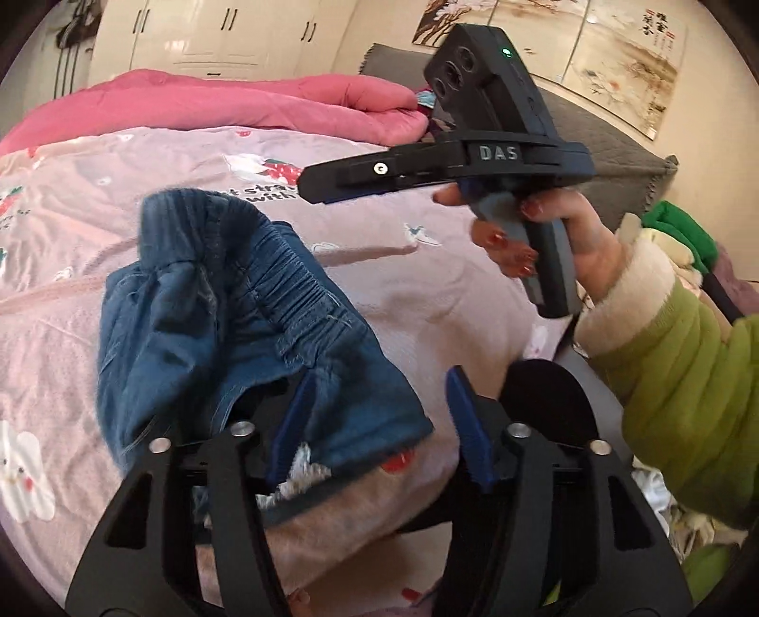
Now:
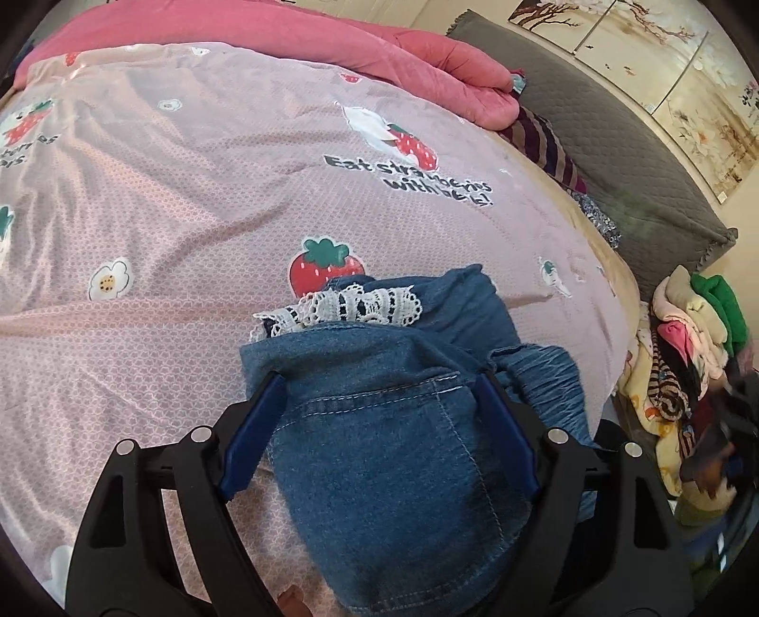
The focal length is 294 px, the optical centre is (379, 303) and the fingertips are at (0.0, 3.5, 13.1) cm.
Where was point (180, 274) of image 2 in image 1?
[98, 269]
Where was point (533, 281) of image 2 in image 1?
[389, 240]
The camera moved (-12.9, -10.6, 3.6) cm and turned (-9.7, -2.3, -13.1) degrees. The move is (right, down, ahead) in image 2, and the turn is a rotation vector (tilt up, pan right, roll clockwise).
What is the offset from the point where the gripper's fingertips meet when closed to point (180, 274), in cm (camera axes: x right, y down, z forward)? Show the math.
In image 1: (98, 269)
Lens distortion: too large to triangulate
Depth ≈ 14.5 cm
Right of the camera ≈ -11.9 cm
Down from the camera ≈ -1.7 cm
From the fingertips = (right, down, depth) - fingertips = (-11.9, -1.7, 14.5) - (0.0, 3.5, 13.1) = (-11.9, -5.2, 1.4) cm
Is that point where the fingertips would close? no
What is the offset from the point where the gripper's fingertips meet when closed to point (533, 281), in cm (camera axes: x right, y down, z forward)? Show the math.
In image 1: (389, 240)
Lens distortion: too large to triangulate
Depth ≈ 31.0 cm
Right of the camera ≈ 18.0 cm
Down from the camera ≈ -2.5 cm
From the fingertips = (right, down, depth) - fingertips = (18.0, -2.5, 31.0) - (0.0, 3.5, 13.1) = (18.0, -6.0, 17.9) cm
Is that point where the fingertips would close? no
